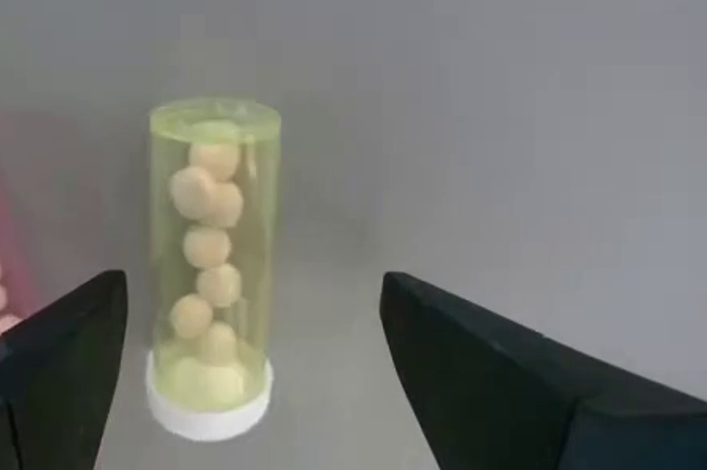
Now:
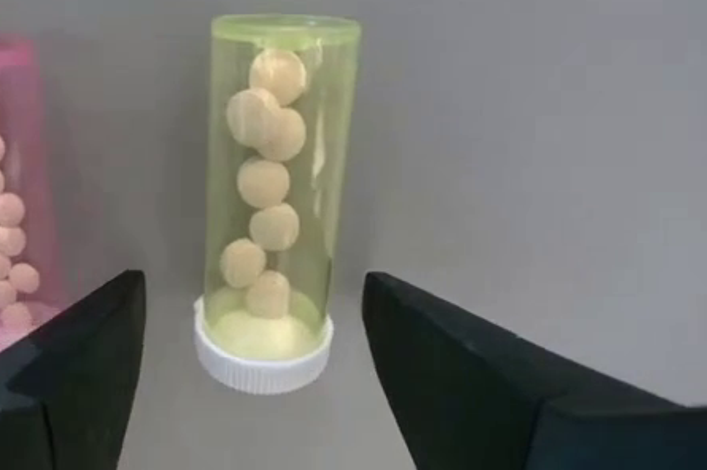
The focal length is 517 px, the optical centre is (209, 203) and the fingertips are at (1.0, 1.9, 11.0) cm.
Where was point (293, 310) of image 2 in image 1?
[238, 357]
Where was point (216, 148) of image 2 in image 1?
[159, 218]
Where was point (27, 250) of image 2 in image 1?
[9, 303]
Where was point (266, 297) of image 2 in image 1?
[214, 345]
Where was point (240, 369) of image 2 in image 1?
[188, 416]
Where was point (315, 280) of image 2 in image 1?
[257, 330]
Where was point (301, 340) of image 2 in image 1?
[245, 384]
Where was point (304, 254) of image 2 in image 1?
[246, 308]
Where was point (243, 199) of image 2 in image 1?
[188, 261]
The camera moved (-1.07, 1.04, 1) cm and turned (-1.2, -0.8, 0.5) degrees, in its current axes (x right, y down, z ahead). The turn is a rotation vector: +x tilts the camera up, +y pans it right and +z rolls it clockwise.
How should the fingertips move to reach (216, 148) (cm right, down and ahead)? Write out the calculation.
Same point in image 1: (159, 218)
Lens distortion: small
Corrected for the turn = (159, 218) rotated by (1.2, 0.8, -0.5) degrees = (166, 208)
Parallax in y = 208 − 148 = 60 px
Pixels from centre = 208 − 203 = 5 px
Depth = (focal length × move down − pixels from centre × move ahead) / parallax = (517 × 1.04 − 5 × 1) / 60 = (537.68 − 5) / 60 = 532.68 / 60 = 8.9 cm
Right of the camera = (x − centre x) × depth / focal length = (216 − 209) × 8.9 / 517 = 0.1 cm
Down from the camera = (y − centre y) × depth / focal length = (148 − 203) × 8.9 / 517 = -0.9 cm
From the fingertips = (right, down, depth) − fingertips = (0.1, -0.9, 8.9) − (1.0, 1.9, 11.0) = (-0.9, -2.8, -2.1) cm
Is that point where the fingertips would close? no
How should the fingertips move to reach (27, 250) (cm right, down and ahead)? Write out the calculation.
Same point in image 1: (9, 303)
Lens distortion: small
Corrected for the turn = (9, 303) rotated by (1.2, 0.8, -0.5) degrees = (19, 293)
Parallax in y = 293 − 250 = 43 px
Pixels from centre = 293 − 203 = 90 px
Depth = (focal length × move down − pixels from centre × move ahead) / parallax = (517 × 1.04 − 90 × 1) / 43 = (537.68 − 90) / 43 = 447.68 / 43 = 10.4 cm
Right of the camera = (x − centre x) × depth / focal length = (27 − 209) × 10.4 / 517 = -3.7 cm
Down from the camera = (y − centre y) × depth / focal length = (250 − 203) × 10.4 / 517 = 0.9 cm
From the fingertips = (right, down, depth) − fingertips = (-3.7, 0.9, 10.4) − (1.0, 1.9, 11.0) = (-4.7, -1.0, -0.6) cm
Is that point where the fingertips would close? maybe
